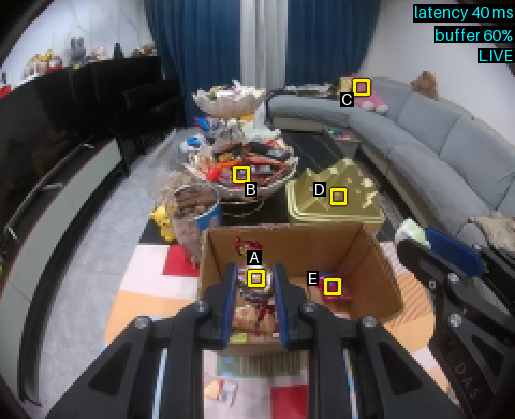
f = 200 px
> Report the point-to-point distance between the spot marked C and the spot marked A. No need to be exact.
roughly 254 centimetres
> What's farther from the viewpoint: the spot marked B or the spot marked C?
Farther: the spot marked C
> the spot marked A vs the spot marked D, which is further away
The spot marked D is farther.
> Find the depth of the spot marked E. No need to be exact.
Maybe 30 centimetres.
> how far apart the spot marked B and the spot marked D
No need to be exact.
~21 centimetres
